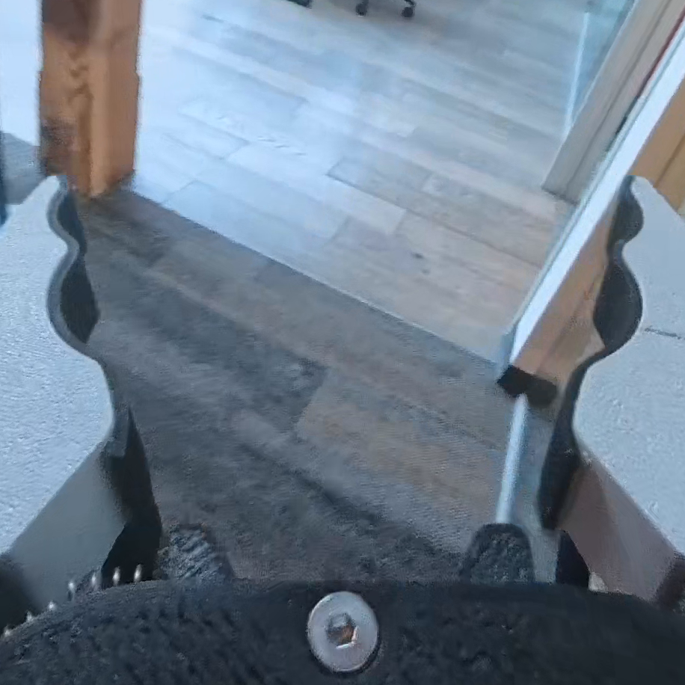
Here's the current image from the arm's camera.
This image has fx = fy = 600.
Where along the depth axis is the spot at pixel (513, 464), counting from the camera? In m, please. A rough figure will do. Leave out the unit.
1.4

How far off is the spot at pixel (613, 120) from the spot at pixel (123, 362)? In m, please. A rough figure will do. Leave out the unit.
1.8

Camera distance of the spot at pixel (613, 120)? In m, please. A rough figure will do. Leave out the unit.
2.0

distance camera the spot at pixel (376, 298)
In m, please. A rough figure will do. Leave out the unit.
1.6

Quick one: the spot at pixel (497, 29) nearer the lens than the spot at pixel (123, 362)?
No.

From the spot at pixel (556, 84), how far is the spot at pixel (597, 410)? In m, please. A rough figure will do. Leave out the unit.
3.8

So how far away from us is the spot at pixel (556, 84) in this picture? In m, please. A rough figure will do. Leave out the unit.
3.3

